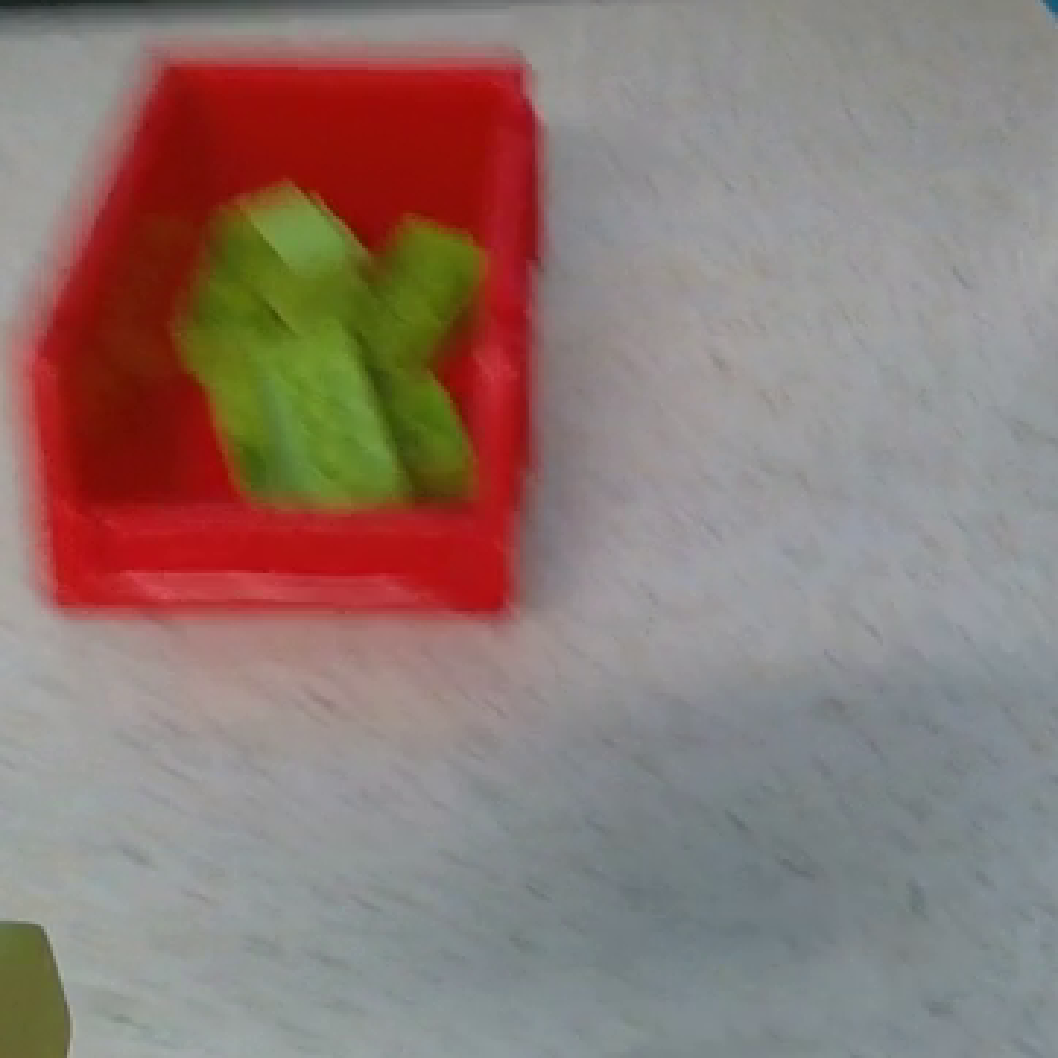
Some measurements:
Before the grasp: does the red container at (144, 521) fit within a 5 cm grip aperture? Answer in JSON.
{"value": false}
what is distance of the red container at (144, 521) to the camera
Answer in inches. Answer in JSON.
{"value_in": 11.1}
